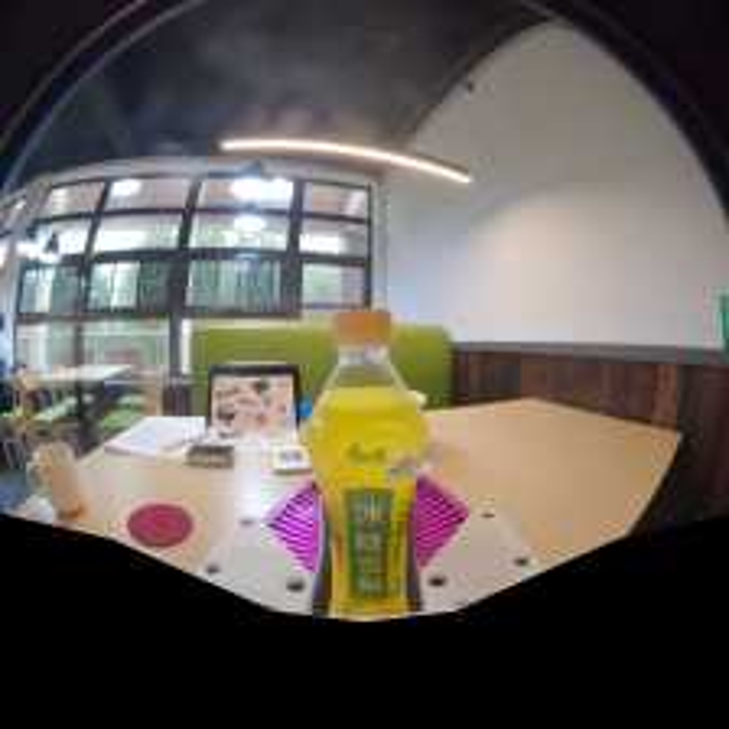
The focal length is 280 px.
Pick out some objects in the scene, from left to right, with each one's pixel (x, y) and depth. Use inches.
- black pendant lamp: [248, 219]; 82.5 in
- black pendant lamp: [252, 183]; 62.8 in
- white smartphone: [284, 460]; 17.8 in
- green bench seat: [421, 356]; 58.3 in
- linear ceiling light: [437, 167]; 43.7 in

